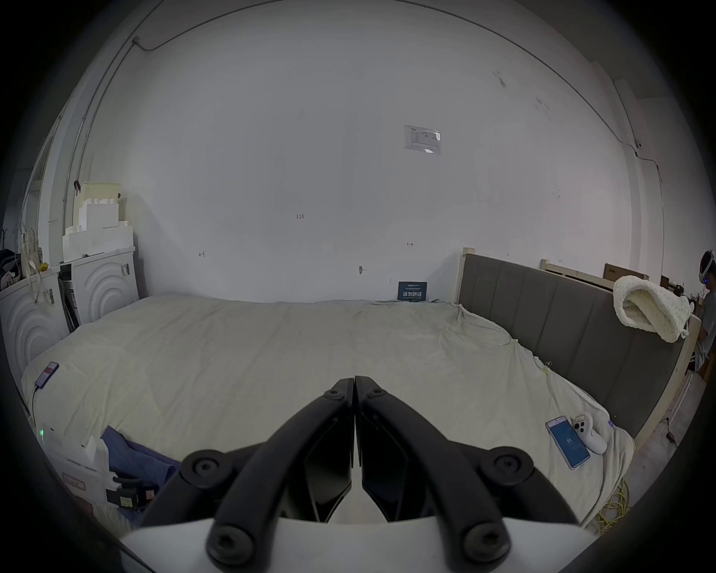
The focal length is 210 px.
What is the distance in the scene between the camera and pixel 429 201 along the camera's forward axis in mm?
1113

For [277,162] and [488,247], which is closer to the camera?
[277,162]

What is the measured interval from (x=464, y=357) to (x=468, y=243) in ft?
2.767

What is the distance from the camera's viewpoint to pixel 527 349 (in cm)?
57.7

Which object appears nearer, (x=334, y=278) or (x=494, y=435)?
(x=494, y=435)

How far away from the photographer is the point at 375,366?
58.4cm

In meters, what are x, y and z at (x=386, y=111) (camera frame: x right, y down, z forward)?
(0.166, -1.024, 0.954)

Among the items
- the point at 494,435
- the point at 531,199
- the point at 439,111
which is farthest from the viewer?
the point at 531,199

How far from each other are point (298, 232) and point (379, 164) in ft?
1.911

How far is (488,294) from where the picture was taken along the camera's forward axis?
2.837ft

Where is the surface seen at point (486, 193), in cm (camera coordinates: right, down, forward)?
(81.8, -60.2, 111.7)

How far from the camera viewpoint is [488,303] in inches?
33.82

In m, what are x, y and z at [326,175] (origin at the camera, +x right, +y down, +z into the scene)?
(-0.171, -0.602, 1.038)

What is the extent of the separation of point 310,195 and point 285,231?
0.782 feet

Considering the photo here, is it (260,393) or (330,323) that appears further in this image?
(330,323)

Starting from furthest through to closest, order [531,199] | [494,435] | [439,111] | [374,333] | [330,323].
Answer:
[531,199], [439,111], [330,323], [374,333], [494,435]

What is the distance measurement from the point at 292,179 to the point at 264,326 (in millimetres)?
782

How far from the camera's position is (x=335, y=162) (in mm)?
1022

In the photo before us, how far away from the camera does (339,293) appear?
3.933ft

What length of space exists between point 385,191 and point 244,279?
0.951 metres

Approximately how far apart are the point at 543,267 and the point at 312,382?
178.1 centimetres

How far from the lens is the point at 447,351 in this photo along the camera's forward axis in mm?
644

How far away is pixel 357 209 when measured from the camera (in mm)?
1098
